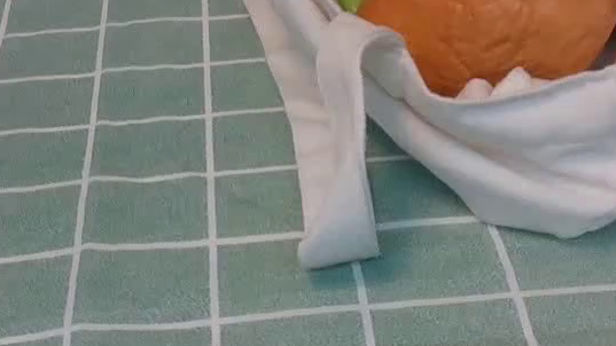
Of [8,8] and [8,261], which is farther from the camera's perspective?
[8,8]

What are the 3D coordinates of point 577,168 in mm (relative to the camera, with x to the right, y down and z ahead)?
(80, -1, 317)

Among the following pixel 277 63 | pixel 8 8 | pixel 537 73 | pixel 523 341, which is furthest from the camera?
pixel 8 8

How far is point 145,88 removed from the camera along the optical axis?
419mm

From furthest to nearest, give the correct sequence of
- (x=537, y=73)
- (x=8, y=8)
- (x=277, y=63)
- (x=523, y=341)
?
1. (x=8, y=8)
2. (x=277, y=63)
3. (x=537, y=73)
4. (x=523, y=341)

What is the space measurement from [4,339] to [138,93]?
0.451ft

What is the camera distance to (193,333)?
0.31 m

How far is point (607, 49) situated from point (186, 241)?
163 mm

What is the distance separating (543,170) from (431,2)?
0.222ft

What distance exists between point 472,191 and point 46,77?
192mm

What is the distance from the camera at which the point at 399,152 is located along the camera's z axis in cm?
37.8

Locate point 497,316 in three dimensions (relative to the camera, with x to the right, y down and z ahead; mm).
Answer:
(56, 43, 312)

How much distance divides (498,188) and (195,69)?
0.507 feet

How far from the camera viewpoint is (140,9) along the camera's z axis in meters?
0.47

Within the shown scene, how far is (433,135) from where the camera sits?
1.086 feet

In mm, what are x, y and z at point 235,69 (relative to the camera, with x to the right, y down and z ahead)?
(-30, -43, 429)

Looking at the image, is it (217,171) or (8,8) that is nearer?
(217,171)

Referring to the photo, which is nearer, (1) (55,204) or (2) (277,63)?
(1) (55,204)

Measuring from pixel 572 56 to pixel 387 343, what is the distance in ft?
0.37

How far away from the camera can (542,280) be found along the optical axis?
0.32 meters

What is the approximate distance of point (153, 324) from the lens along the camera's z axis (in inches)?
12.29

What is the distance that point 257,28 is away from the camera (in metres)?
0.44

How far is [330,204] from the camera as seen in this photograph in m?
0.31
